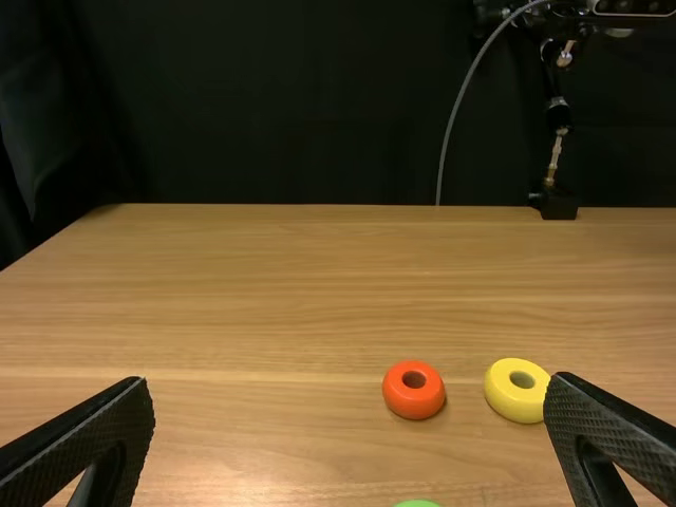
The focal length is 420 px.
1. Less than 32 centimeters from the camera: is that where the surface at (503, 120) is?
no
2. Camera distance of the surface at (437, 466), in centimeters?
25.1 centimeters
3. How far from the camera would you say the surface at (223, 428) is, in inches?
10.9 inches
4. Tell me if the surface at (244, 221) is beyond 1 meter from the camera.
no
